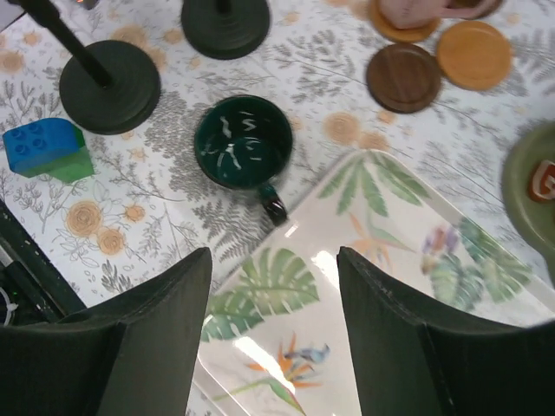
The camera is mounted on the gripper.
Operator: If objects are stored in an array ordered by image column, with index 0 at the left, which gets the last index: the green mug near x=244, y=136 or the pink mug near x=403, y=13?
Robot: the pink mug
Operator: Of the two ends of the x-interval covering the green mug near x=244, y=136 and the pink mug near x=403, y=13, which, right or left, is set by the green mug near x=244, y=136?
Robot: left
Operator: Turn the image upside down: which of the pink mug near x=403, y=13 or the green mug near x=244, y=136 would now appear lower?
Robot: the pink mug
